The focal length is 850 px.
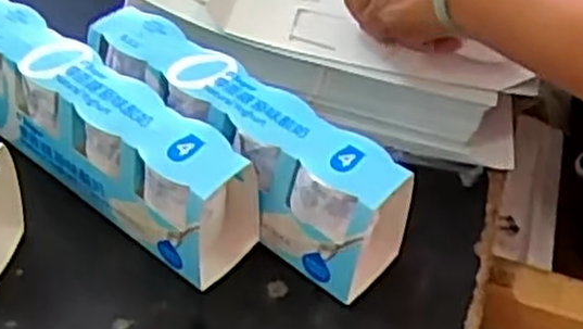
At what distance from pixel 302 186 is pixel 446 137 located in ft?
0.605

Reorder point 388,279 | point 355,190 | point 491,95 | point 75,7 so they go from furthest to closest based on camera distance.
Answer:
point 75,7 → point 491,95 → point 388,279 → point 355,190

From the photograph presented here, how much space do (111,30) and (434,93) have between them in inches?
10.28

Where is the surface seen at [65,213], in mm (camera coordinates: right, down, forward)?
(-170, 37, 633)

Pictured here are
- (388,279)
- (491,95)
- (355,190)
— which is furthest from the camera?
(491,95)

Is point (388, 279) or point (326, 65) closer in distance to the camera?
point (388, 279)

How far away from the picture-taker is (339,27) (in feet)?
2.364

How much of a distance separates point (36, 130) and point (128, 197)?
98 mm

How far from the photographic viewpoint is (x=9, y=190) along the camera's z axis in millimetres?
593

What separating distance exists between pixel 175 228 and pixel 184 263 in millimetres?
36

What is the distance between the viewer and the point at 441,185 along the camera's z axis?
69.1 cm

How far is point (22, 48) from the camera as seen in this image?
0.613 metres

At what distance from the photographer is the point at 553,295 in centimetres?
68.8

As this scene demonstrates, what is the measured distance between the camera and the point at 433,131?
698mm

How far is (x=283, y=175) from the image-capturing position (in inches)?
22.89

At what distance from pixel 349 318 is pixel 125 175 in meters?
0.184

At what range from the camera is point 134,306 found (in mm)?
577

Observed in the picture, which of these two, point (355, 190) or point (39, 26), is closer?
point (355, 190)

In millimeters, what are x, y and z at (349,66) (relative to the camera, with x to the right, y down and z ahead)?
(47, -80, 698)

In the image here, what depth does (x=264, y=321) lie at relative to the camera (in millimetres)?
587

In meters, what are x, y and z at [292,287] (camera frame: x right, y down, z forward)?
(0.001, 0.087, 0.608)

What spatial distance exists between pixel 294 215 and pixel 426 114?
6.74 inches

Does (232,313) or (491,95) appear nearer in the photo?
(232,313)
